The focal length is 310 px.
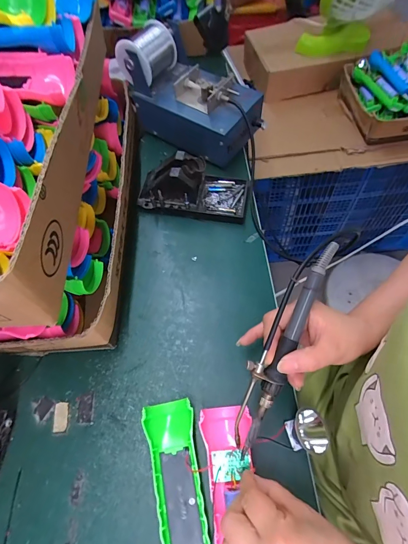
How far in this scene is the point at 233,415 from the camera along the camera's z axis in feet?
1.089

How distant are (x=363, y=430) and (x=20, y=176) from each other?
37.9cm

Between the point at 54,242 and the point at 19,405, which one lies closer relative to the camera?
the point at 54,242

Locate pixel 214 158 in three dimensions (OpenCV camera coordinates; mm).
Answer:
(17, -179, 489)

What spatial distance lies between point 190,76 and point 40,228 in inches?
14.84

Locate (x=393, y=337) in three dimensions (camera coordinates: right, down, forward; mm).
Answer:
(145, 50, 238)

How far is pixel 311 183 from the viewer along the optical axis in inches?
32.75

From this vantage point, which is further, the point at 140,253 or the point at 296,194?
the point at 296,194

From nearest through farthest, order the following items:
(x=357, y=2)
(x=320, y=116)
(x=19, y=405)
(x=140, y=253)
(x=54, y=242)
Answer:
1. (x=54, y=242)
2. (x=19, y=405)
3. (x=140, y=253)
4. (x=357, y=2)
5. (x=320, y=116)

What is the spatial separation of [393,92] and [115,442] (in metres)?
0.823

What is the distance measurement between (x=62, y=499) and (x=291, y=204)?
2.851ft

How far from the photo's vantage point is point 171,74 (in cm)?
48.9

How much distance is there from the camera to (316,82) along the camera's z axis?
2.618 ft

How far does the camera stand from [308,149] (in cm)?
91.2

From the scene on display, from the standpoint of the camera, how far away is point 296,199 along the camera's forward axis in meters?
0.915

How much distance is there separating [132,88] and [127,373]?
42.7cm

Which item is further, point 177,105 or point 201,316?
point 177,105

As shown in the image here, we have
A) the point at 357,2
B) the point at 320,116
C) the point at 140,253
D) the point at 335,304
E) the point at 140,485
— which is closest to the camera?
the point at 140,485

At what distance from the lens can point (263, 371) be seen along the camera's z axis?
28.0 centimetres

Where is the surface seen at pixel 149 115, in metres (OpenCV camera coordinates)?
(-0.088, -0.254, 0.500)

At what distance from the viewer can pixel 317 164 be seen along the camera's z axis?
2.378 ft

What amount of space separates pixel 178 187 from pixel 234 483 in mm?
346

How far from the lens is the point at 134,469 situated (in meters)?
0.318
